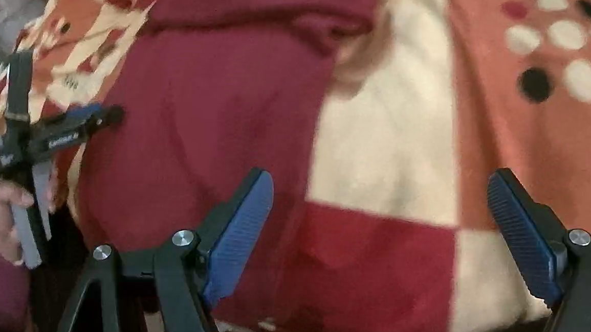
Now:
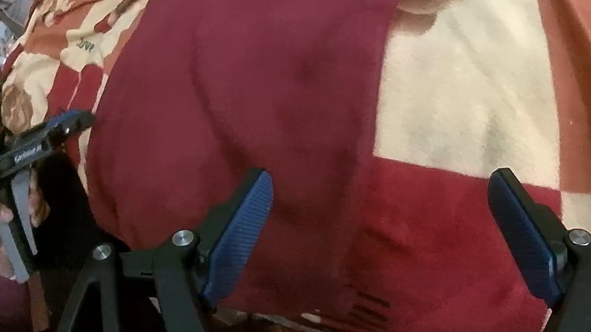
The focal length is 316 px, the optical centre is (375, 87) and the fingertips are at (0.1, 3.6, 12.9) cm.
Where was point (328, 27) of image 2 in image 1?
[276, 91]
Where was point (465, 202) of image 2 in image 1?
[378, 237]
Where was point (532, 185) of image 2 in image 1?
[431, 226]
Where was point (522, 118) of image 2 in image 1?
[427, 170]
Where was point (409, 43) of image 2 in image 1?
[339, 107]
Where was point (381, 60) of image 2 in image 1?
[315, 122]
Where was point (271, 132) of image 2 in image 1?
[227, 175]
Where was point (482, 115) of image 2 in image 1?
[394, 168]
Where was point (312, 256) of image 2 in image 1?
[258, 281]
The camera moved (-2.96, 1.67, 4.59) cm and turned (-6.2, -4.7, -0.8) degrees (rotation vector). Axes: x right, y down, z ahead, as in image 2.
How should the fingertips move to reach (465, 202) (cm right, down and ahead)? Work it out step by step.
In image 1: (378, 237)
Lens distortion: too large to triangulate
Depth ≈ 14.7 cm
Right of the camera ≈ 4.5 cm
Down from the camera ≈ 5.8 cm
From the fingertips = (right, down, depth) − fingertips = (4.5, 5.8, 14.7) − (0.1, 3.6, 12.9) = (4.4, 2.2, 1.8) cm
Between the fingers? no
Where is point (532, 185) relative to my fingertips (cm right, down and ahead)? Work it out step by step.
In image 1: (431, 226)
Lens distortion: too large to triangulate
Depth ≈ 13.9 cm
Right of the camera ≈ 7.9 cm
Down from the camera ≈ 4.9 cm
From the fingertips = (right, down, depth) − fingertips = (7.9, 4.9, 13.9) − (0.1, 3.6, 12.9) = (7.8, 1.3, 1.0) cm
Between the fingers? no
